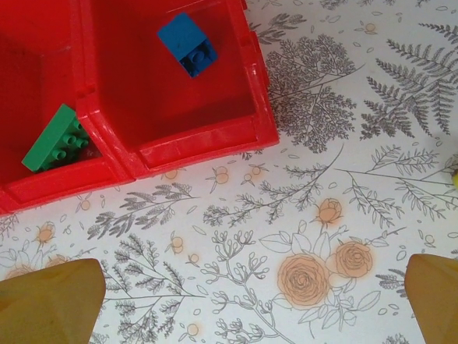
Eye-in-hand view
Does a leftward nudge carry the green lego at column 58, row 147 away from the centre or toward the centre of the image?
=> Away from the centre.
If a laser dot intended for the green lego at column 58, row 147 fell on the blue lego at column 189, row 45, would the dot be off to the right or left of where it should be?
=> Right.
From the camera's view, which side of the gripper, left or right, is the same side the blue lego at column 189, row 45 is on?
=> Left.
